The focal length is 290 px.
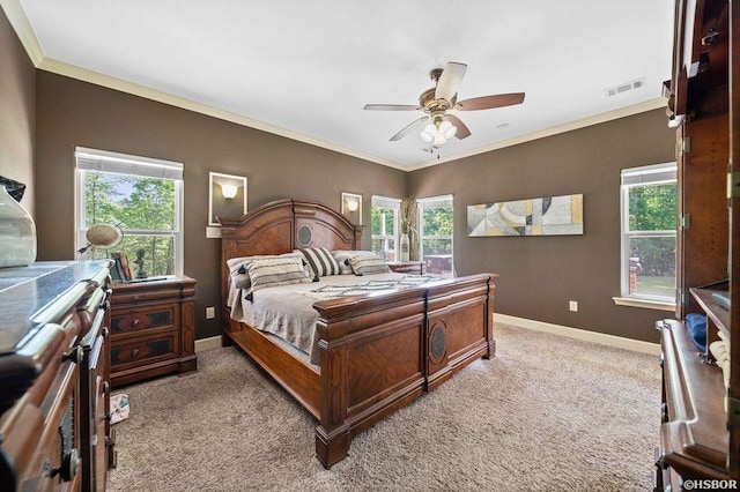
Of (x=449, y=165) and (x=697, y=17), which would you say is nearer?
(x=697, y=17)

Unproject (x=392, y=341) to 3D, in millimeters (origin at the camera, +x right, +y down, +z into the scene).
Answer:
(154, 650, 1995)

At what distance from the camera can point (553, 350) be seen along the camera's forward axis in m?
3.20

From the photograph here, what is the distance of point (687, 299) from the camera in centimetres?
129

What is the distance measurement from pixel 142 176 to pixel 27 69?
39.6 inches

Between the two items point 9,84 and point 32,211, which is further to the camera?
point 32,211

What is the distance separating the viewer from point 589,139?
3.55 m

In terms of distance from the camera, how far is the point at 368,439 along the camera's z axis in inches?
70.6

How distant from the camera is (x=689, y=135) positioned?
1.26 metres

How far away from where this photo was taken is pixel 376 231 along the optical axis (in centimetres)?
529

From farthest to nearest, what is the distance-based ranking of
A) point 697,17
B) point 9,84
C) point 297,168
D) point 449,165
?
point 449,165, point 297,168, point 9,84, point 697,17

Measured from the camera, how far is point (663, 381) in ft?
4.48

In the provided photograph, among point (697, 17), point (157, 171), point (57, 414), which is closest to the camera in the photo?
point (57, 414)

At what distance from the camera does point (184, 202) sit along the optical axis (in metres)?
3.13

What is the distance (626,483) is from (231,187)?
13.0 feet

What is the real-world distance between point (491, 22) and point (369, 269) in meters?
2.68

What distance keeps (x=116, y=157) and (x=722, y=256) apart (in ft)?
13.9

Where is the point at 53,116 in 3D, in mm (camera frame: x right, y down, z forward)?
(-2685, -1104, 2484)

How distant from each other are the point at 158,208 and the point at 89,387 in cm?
270

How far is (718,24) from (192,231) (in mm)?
3839

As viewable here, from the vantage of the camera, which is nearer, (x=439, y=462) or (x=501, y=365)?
(x=439, y=462)

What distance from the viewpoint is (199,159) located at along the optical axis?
10.6ft

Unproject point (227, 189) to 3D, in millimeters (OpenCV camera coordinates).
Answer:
(-1655, -650, 3391)
